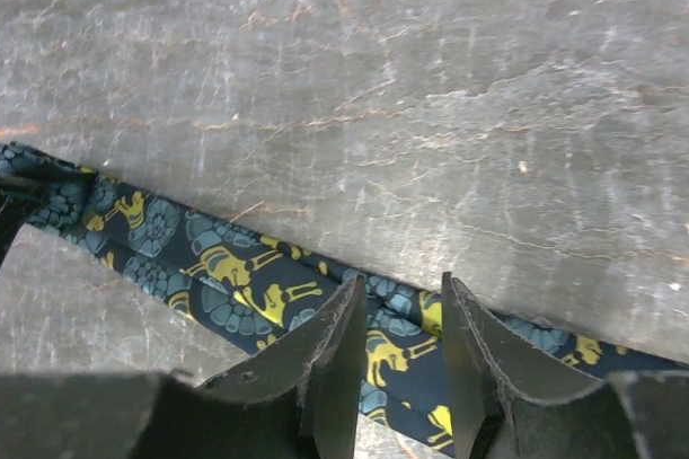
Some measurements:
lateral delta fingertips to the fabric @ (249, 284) 3.2 inches to the left
